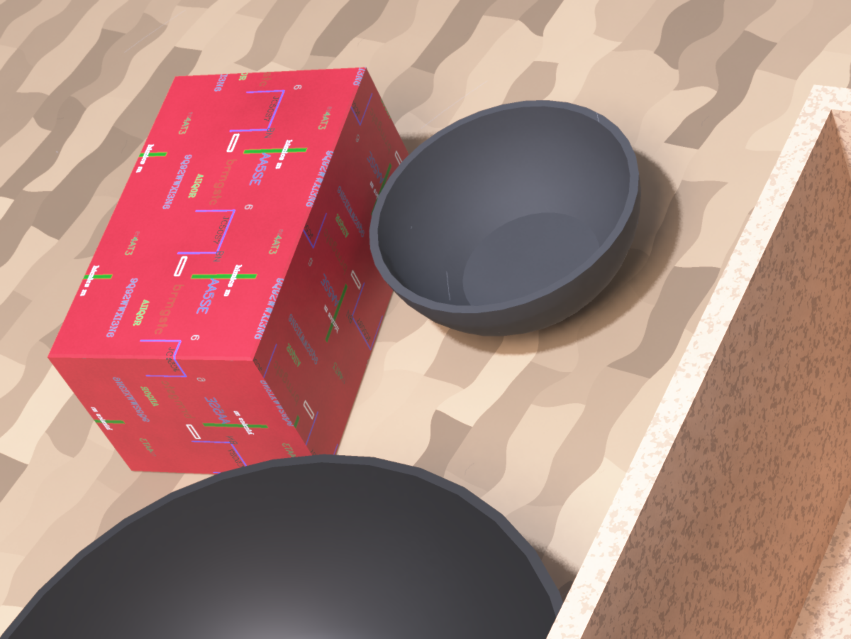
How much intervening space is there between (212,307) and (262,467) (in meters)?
0.068

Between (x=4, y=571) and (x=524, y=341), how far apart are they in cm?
19.7

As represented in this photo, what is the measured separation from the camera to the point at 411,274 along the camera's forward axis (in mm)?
738

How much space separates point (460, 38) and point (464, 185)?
0.101 meters

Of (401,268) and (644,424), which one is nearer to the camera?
(644,424)

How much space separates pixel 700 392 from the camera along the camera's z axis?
0.537 metres

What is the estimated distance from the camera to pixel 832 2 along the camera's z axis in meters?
0.783

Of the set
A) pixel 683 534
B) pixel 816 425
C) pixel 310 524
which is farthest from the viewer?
pixel 310 524

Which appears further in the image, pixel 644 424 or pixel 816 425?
pixel 644 424

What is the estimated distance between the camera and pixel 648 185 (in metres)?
0.755

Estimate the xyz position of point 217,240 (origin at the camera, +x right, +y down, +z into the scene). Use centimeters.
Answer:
(-6.9, -2.6, 71.0)

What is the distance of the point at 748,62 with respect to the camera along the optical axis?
778mm

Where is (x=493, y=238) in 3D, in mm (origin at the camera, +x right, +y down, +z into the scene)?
(24, -29, 758)

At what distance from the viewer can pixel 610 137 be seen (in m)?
0.726

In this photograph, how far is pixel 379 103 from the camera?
752 millimetres

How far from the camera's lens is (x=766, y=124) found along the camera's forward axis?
0.755m

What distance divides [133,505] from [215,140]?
129 mm

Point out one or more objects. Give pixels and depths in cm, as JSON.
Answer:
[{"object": "bowl", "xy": [508, 217], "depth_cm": 76.1}]
